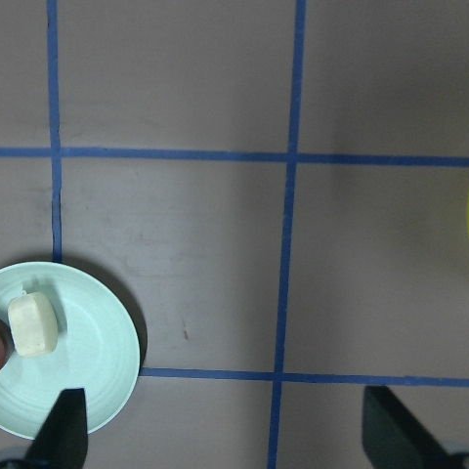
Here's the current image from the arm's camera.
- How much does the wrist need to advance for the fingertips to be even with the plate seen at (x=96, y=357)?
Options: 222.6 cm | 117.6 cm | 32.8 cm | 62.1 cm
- 32.8 cm
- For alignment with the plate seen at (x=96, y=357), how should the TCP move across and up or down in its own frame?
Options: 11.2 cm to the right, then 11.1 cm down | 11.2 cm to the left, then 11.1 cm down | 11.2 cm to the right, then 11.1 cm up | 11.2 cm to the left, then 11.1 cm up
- 11.2 cm to the left, then 11.1 cm down
